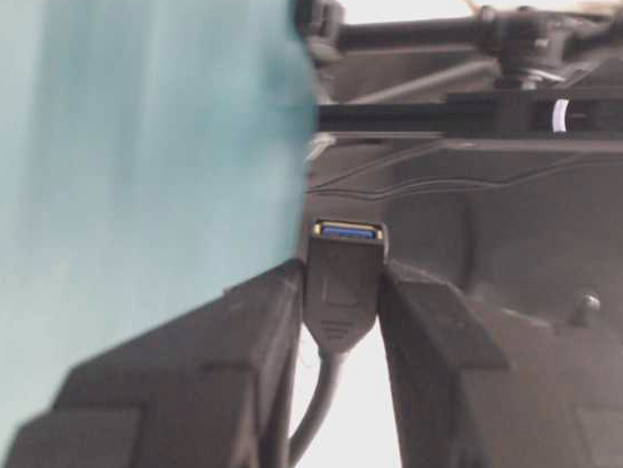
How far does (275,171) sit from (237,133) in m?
0.070

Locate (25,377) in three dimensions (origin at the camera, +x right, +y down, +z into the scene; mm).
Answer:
(-130, 65, 324)

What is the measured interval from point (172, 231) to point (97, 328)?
8.1cm

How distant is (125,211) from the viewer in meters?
0.383

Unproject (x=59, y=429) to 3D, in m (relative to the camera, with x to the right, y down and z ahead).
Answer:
(-0.025, 0.019, 0.071)

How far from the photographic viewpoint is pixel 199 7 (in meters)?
0.432

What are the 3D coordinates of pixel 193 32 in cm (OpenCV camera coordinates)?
(-7.1, -12.1, 42.8)

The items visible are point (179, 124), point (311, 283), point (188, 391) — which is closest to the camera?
point (188, 391)

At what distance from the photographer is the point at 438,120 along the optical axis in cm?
49.9

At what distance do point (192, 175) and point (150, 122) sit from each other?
53 millimetres

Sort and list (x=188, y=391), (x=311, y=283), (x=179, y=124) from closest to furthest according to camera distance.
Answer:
1. (x=188, y=391)
2. (x=311, y=283)
3. (x=179, y=124)

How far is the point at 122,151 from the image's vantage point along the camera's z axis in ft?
1.232

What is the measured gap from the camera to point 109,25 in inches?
14.12

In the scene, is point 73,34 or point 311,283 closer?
point 311,283

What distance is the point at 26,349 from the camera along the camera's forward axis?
32.2 cm

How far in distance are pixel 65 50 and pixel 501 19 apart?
323 millimetres

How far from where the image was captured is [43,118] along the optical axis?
32.2cm

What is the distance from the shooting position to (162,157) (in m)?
0.411

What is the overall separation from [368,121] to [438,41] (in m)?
0.090

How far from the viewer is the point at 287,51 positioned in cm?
55.3

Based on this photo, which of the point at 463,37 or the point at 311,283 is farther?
the point at 463,37

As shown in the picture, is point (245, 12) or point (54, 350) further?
point (245, 12)

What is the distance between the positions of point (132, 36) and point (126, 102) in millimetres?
34
